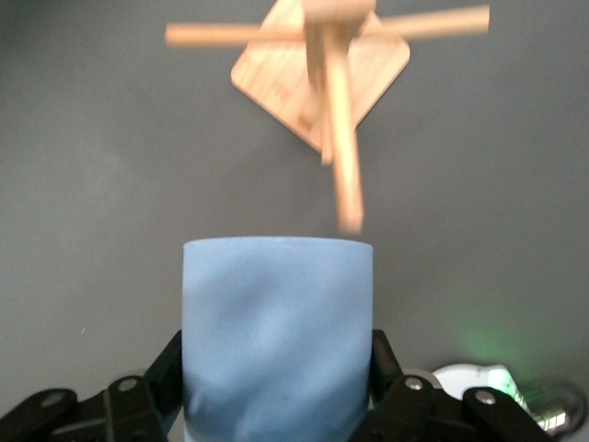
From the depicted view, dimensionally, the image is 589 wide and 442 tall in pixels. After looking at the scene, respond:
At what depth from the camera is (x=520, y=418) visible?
0.09 meters

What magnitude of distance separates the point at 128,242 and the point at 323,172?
0.982 ft

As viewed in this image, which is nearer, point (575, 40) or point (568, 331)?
point (575, 40)

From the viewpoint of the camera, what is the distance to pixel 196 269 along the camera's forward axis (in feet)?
0.37

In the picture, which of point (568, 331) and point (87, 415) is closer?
point (87, 415)

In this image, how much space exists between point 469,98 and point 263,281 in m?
0.45

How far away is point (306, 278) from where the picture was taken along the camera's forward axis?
10.2 centimetres

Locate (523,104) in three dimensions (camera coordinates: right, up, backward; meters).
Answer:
(0.284, 0.148, -0.443)

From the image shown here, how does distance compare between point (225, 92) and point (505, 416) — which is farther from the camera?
point (225, 92)

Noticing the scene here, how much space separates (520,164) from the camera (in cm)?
46.7

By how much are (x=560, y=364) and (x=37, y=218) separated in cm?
82.9

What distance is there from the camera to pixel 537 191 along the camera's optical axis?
47.7cm

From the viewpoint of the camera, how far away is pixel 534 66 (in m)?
0.43

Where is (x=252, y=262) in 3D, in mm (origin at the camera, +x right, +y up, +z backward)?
(-13, -11, -101)

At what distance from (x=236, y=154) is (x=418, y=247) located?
28.5 cm

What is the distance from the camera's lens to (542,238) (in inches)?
19.59

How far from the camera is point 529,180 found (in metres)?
0.47
